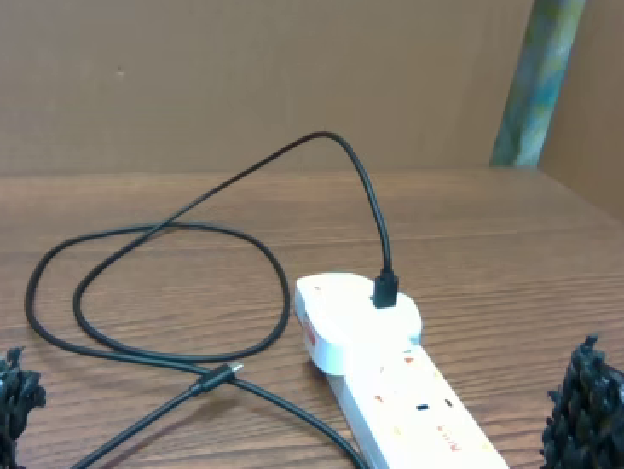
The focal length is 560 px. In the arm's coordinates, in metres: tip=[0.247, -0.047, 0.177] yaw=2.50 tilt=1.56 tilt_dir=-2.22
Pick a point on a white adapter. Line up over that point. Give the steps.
White adapter: at (428, 451)
Going straight down, the gripper lands: below the image
Offset right in the image ≈ 0.083 m
Offset up in the image ≈ 0.124 m
Image right, in the arm's axes = (cos(yaw), sin(yaw)) = (cos(2.50), sin(2.50)) = (-0.801, 0.598)
Image up, in the arm's axes = (-sin(yaw), cos(yaw)) = (-0.598, -0.801)
Move = offset right · image right + offset up · image up = 0.083 · (-0.801, 0.598) + 0.124 · (-0.598, -0.801) = (-0.141, -0.050) m
New position = tip + move = (0.247, -0.047) + (-0.141, -0.050) = (0.106, -0.097) m
Distance to move = √((-0.141)² + (-0.050)²) = 0.150 m
Already lined up (within 0.02 m)? 0.150 ≥ 0.02, so no
